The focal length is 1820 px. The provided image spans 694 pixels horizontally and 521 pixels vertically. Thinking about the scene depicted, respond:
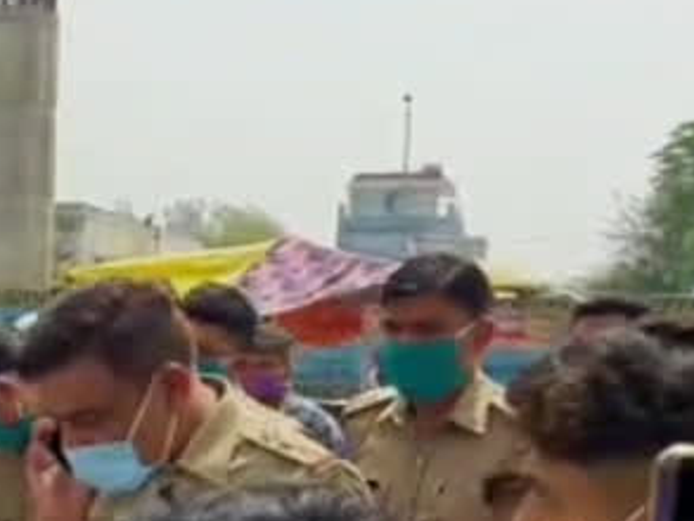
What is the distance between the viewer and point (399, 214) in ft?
241

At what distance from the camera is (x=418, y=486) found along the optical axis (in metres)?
4.13

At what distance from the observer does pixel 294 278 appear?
649 inches

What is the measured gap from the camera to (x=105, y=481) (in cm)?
305

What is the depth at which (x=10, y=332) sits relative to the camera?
5.11 metres

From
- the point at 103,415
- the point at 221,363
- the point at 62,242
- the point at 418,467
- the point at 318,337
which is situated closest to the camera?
the point at 103,415

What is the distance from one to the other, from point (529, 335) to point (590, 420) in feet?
41.3

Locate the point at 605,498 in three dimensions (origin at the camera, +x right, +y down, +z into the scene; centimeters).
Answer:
(31, 29, 226)

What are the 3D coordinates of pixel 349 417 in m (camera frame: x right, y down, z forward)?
(0.01, 0.45, 5.22)

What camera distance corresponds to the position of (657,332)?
2516 mm

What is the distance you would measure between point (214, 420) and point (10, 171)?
23.9 metres

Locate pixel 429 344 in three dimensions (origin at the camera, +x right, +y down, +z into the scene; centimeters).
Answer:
(19, 20, 430)

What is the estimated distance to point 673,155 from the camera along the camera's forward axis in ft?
157

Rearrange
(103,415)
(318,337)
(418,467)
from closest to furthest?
1. (103,415)
2. (418,467)
3. (318,337)

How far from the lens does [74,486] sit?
3.07m

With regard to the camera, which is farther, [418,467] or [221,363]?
[221,363]

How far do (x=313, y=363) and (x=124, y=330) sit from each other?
13177mm

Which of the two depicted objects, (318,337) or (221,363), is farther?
(318,337)

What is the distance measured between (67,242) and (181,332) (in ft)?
216

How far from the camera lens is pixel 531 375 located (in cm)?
256

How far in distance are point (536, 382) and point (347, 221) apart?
68539 millimetres

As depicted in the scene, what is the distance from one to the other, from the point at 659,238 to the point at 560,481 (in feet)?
155
